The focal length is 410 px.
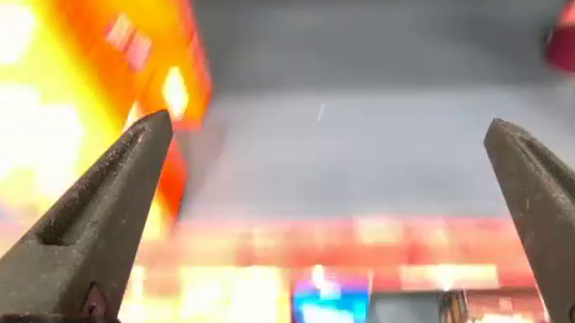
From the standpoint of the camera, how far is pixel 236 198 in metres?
0.295

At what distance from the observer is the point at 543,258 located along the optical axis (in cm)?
9.4

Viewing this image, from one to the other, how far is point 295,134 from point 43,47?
19.6cm

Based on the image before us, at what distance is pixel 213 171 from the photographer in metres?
0.312

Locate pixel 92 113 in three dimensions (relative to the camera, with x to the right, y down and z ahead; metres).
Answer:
(-0.096, -0.024, 0.200)

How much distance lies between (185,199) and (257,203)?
0.053m

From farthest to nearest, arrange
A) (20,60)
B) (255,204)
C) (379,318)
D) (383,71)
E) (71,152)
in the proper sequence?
(379,318), (383,71), (255,204), (71,152), (20,60)

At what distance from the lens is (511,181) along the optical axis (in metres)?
0.109

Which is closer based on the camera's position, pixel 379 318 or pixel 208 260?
pixel 208 260

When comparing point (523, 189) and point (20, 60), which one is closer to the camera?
point (523, 189)

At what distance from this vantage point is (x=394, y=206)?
0.281m

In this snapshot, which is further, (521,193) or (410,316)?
(410,316)

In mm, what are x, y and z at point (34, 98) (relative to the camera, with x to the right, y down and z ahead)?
(-123, -31, 197)

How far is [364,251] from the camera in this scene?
0.863ft

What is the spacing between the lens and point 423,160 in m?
0.304

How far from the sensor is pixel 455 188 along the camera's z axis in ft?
0.943

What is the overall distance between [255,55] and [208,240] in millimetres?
207

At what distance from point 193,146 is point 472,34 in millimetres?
296

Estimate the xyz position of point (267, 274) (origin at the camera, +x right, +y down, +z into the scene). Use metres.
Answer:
(-0.013, 0.072, 0.260)

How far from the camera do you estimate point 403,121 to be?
33.0 cm

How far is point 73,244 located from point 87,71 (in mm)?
130

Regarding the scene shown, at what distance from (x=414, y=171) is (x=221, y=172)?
0.476 feet

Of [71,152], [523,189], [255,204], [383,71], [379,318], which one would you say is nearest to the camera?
[523,189]
